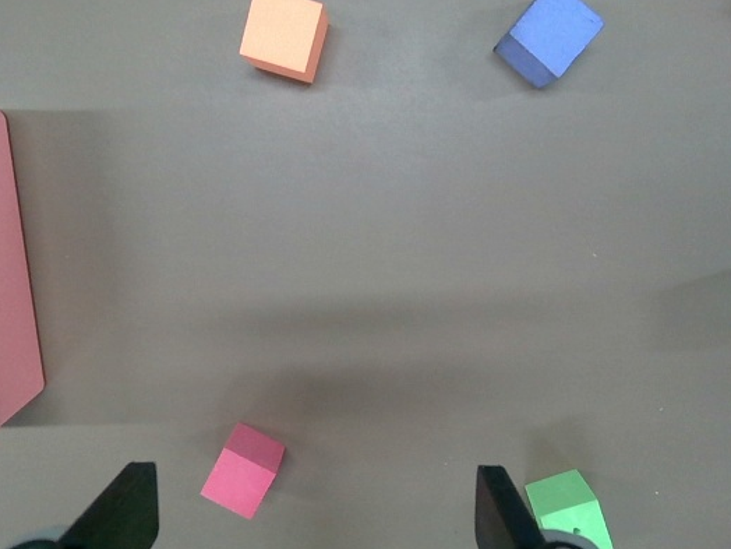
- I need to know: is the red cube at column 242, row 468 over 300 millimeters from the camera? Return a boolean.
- True
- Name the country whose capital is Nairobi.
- Nairobi is the capital of Kenya.
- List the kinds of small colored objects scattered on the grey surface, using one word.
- Blocks
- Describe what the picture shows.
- Several small colored blocks lie spread out on a plain grey surface, with a pink flat-sided object at the left edge and dark gripper fingers at the bottom.
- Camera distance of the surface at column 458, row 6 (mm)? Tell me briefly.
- 516 millimeters, roughly.
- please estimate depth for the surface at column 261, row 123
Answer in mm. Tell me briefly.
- 536 millimeters from the camera.
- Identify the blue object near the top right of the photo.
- It is a blue cube-shaped block.
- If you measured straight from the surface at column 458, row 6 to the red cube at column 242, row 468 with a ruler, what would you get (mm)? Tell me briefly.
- Roughly 500 millimeters.
